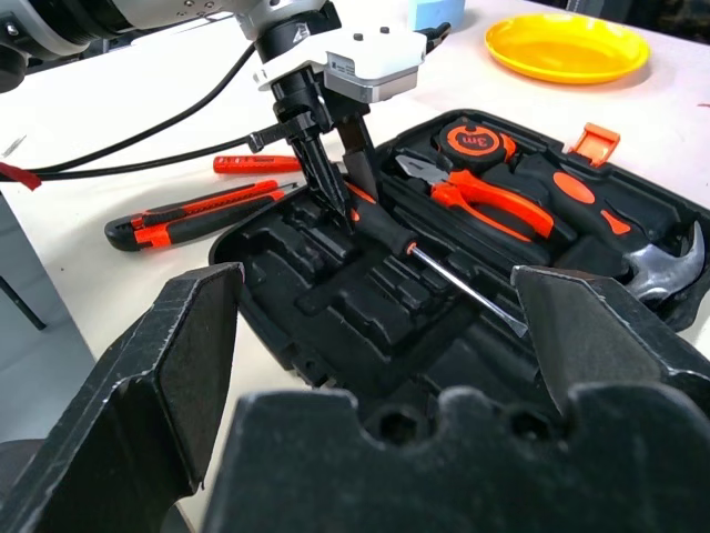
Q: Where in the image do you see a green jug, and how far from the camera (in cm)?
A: I don't see the green jug anywhere in the frame.
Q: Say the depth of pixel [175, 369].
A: 6.2cm
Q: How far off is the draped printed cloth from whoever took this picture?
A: I can't tell, because I don't see any draped printed cloth.
